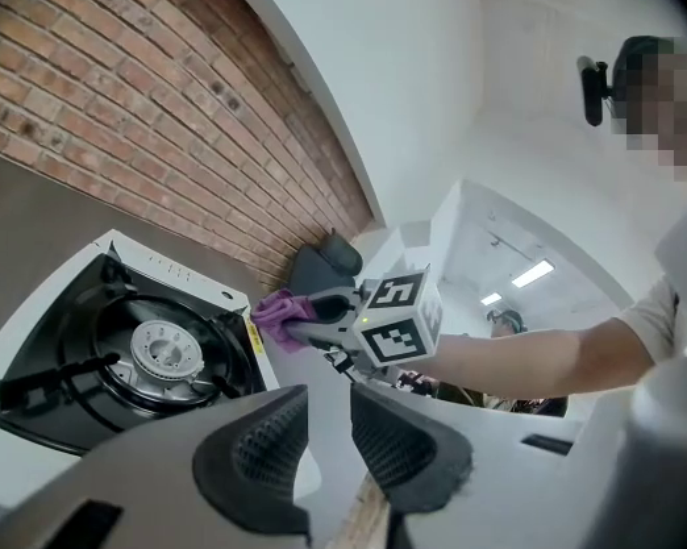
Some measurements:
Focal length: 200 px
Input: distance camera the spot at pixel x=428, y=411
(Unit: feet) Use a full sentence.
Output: From where the picture was taken, the spot at pixel x=428, y=411 is about 0.2ft away.
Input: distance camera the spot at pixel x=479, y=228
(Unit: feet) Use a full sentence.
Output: From where the picture was taken, the spot at pixel x=479, y=228 is about 9.8ft away.
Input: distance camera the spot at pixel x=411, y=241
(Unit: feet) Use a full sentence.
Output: From where the picture was taken, the spot at pixel x=411, y=241 is about 5.1ft away.
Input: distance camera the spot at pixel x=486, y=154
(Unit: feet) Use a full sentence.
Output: From where the picture was taken, the spot at pixel x=486, y=154 is about 4.4ft away.
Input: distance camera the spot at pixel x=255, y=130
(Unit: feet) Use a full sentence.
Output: From where the picture was taken, the spot at pixel x=255, y=130 is about 1.8ft away.
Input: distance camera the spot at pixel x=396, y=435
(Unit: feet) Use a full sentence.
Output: From where the picture was taken, the spot at pixel x=396, y=435 is about 0.2ft away.
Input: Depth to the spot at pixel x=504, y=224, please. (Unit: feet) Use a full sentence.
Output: Measured from the camera, the spot at pixel x=504, y=224 is 8.2ft away.
